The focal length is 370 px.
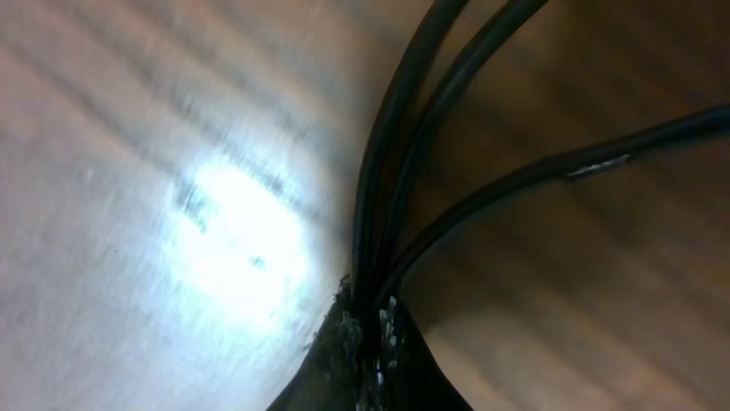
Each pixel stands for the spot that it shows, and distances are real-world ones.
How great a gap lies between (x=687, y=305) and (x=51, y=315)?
170mm

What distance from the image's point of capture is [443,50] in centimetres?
7.3

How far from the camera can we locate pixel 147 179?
0.287 feet

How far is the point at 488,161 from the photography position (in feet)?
0.264

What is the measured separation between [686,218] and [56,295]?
16.1cm

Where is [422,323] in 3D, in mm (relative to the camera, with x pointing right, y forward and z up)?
(16, 97, -31)

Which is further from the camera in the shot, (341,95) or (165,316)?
(165,316)

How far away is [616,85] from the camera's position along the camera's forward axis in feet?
0.241

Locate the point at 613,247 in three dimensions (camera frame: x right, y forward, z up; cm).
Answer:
(5.9, 8.6, -1.0)

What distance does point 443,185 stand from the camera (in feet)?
0.273

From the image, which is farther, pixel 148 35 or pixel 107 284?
pixel 107 284

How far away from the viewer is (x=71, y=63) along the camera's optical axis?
0.258 ft

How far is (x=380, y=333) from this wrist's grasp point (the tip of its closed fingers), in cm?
2.2

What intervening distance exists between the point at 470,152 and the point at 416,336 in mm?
40

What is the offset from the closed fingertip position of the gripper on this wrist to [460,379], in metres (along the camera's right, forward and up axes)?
(0.028, 0.009, -0.015)

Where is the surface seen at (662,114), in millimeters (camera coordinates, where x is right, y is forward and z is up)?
(62, 75, 18)

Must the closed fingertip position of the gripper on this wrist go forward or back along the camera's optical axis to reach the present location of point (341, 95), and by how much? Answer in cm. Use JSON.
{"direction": "back", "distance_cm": 1.7}

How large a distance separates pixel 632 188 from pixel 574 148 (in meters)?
0.017

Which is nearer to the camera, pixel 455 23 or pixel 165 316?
pixel 455 23

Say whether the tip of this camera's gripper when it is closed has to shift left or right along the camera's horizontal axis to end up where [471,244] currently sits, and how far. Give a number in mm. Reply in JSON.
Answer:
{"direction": "right", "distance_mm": 26}

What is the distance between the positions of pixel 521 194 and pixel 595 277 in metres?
0.030

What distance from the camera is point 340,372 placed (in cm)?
6.1

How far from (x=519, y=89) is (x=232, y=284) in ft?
0.270

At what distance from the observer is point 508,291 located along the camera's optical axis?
0.302 ft

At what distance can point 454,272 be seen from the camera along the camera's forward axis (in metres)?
0.091
